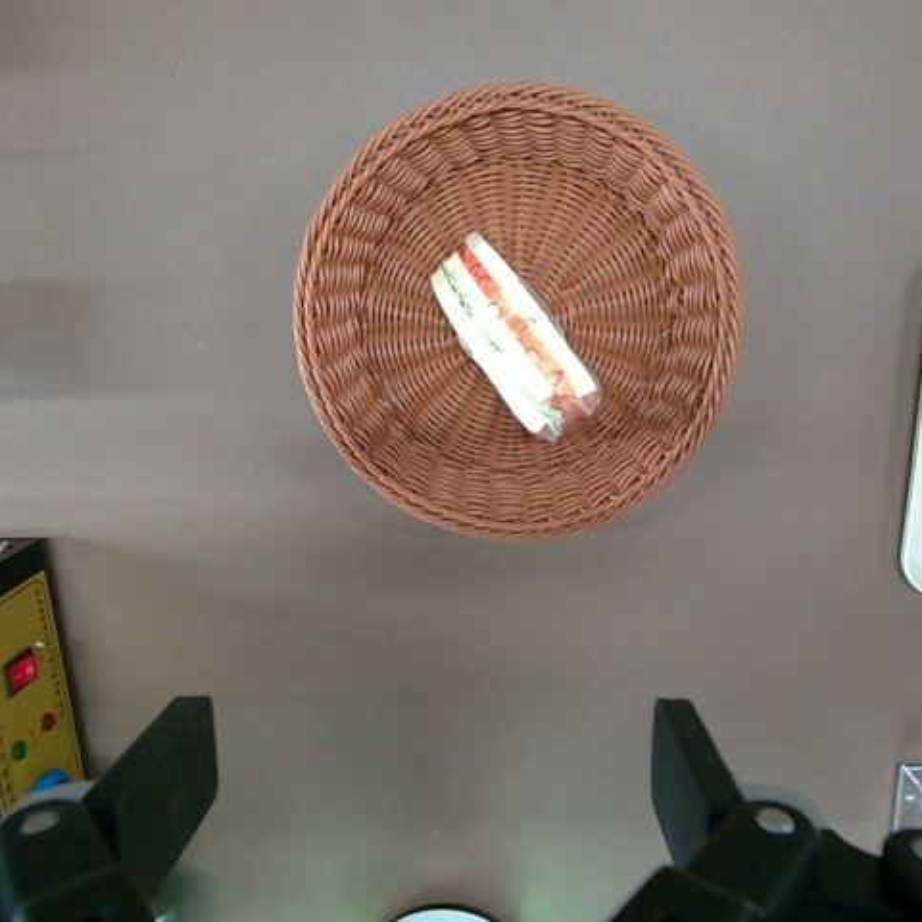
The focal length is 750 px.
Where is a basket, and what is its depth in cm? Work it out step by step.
Pixel: (358, 385)
Edge pixels: (517, 85), (517, 538)
Size in pixels = 538 - 85 = 453 px
Real size ≈ 29.0 cm
Distance = focal length * real size / size in pixels = 750 * 29.0 / 453 = 48.0 cm
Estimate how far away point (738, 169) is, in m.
0.51
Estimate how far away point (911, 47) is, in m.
0.49
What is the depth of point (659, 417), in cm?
52.6
